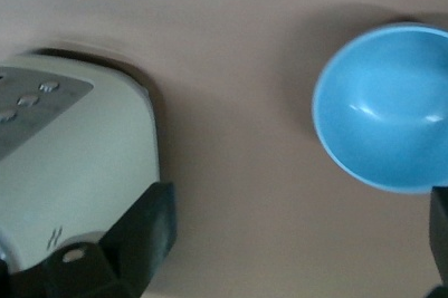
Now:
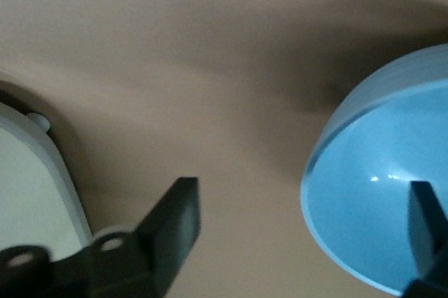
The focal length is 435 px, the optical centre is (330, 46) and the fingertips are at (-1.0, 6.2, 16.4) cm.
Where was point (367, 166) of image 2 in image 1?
[349, 97]
